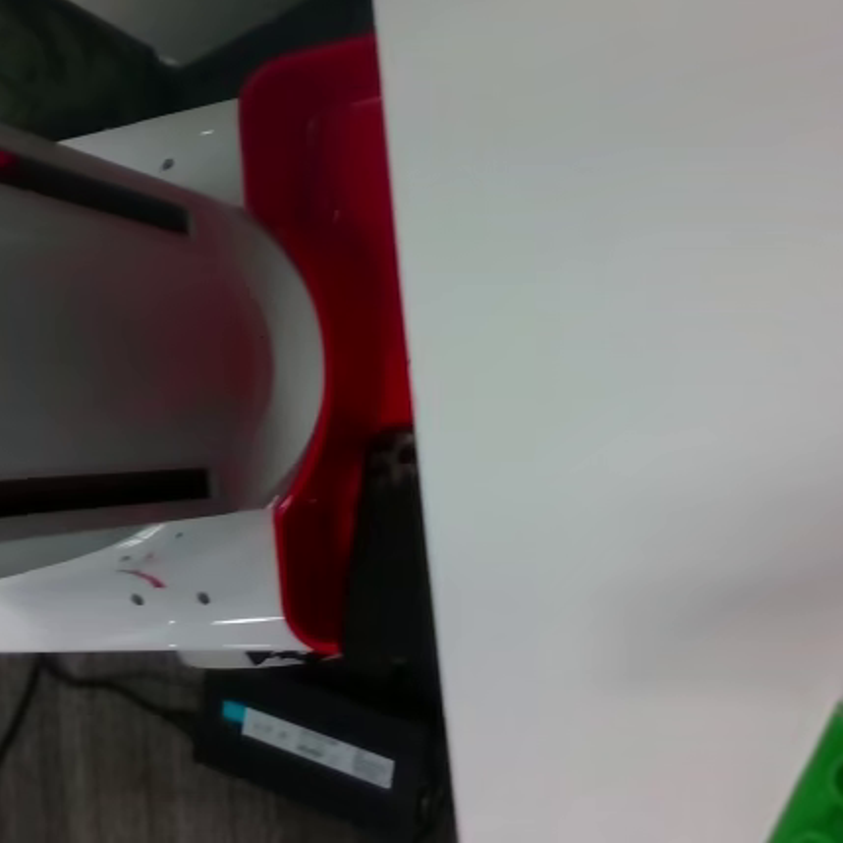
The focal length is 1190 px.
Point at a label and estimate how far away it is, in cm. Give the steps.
Position in the image: (268, 730)
Edges: (243, 719), (392, 775)
Span in pixels = √((392 − 243)² + (775 − 719)²) = 159 px
Physical span ≈ 14.4 cm
Depth = focal length × physical span / span in pixels = 1190 × 14.4 / 159 = 107.8 cm
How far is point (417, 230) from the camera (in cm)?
25.4
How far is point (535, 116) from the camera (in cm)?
24.3
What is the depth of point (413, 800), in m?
0.986
